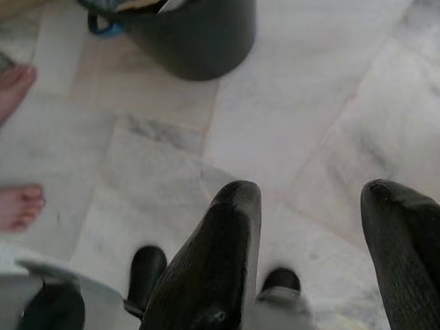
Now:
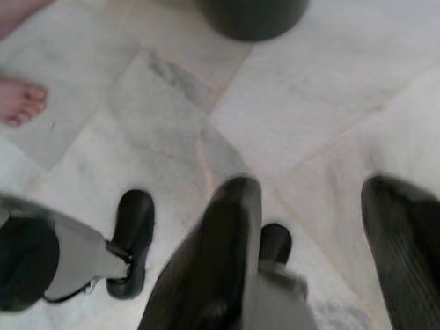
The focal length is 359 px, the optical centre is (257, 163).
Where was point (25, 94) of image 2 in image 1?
[23, 197]
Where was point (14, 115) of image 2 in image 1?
[18, 220]
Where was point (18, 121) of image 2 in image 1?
[24, 225]
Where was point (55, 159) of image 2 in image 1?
[71, 248]
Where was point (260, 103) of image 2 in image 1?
[245, 128]
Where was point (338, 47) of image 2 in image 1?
[297, 55]
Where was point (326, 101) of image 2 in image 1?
[304, 106]
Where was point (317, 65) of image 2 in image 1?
[284, 77]
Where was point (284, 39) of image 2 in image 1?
[246, 64]
